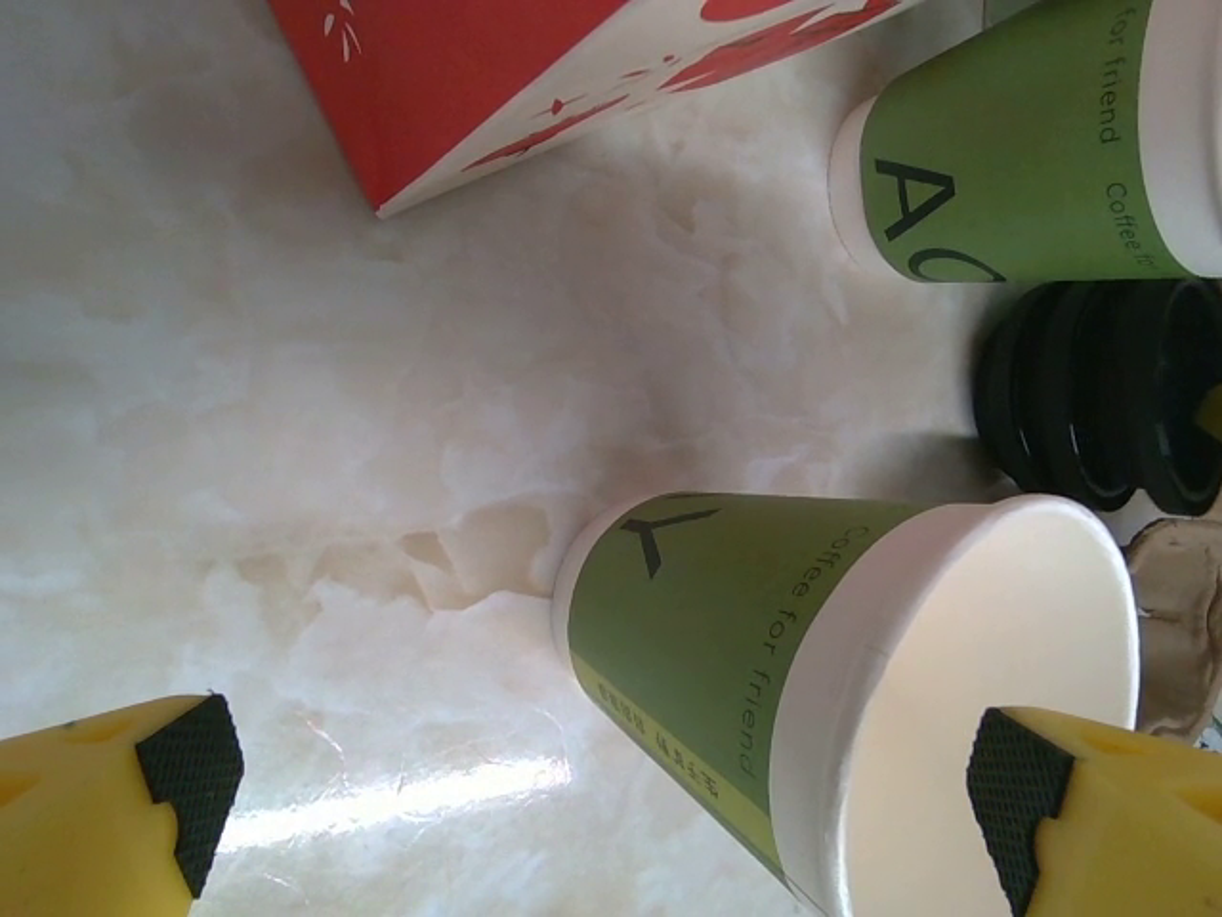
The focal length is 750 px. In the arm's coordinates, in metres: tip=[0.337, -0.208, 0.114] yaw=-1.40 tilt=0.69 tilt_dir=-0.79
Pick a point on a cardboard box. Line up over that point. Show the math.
Cardboard box: at (440, 94)
Spot straight below the gripper: (369, 581)
Offset right in the picture ≈ -0.005 m (measured in the arm's xy plane; from this camera angle, the point appears right of the landing spot)
Offset up in the picture ≈ 0.090 m
Picture right, in the arm's axes = (cos(yaw), sin(yaw)) = (cos(-1.40), sin(-1.40)) = (0.170, -0.985)
Picture up, in the arm's axes = (-sin(yaw), cos(yaw)) = (0.985, 0.170)
Move = offset right × picture right + offset up × picture up = -0.005 × (0.170, -0.985) + 0.090 × (0.985, 0.170) = (0.088, 0.020) m
Goal = tip + move = (0.337, -0.208) + (0.088, 0.020) = (0.425, -0.188) m
Length of the move = √(0.088² + 0.020²) = 0.090 m
Lined up to begin with (within 0.02 m)? 0.090 ≥ 0.02, so no
